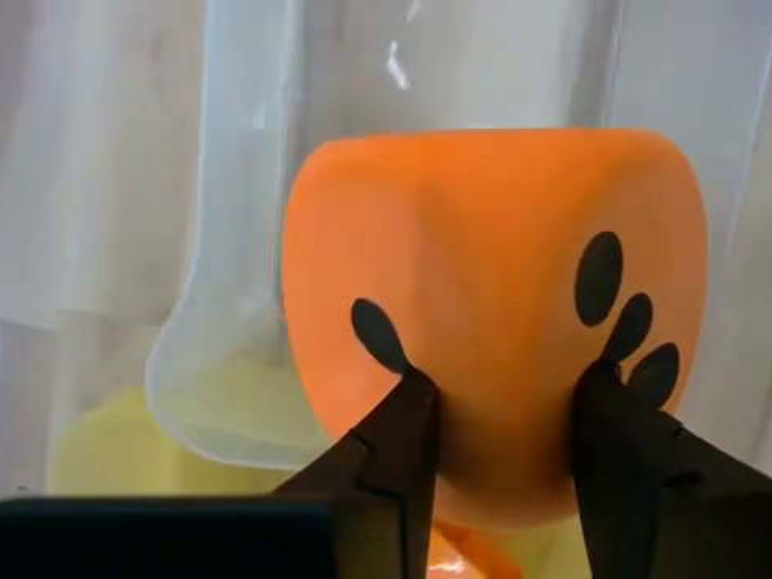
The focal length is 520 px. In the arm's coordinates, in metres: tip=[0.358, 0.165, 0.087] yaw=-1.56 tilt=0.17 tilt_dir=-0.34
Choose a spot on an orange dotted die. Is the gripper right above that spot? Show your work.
Orange dotted die: pixel (494, 254)
Where the gripper would land: (494, 385)
Error right in the image ≈ -0.005 m
Error up in the image ≈ 0.030 m
Image right, in the arm's axes = (cos(yaw), sin(yaw)) = (cos(-1.56), sin(-1.56)) = (0.011, -1.000)
Image up, in the arm's axes = (-sin(yaw), cos(yaw)) = (1.000, 0.011)
Move = error right × image right + error up × image up = -0.005 × (0.011, -1.000) + 0.030 × (1.000, 0.011) = (0.030, 0.005) m
Goal = tip + move = (0.358, 0.165) + (0.030, 0.005) = (0.388, 0.170) m
Length of the move = √(0.030² + 0.005²) = 0.030 m
Lined up (within 0.02 m)? 0.030 ≥ 0.02, so no
